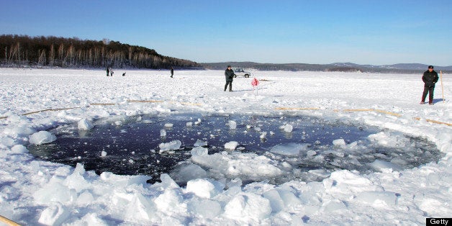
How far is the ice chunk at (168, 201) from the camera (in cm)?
299.2
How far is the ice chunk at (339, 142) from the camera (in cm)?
581.6
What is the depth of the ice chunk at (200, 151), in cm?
493.8
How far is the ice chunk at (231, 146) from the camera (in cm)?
546.7
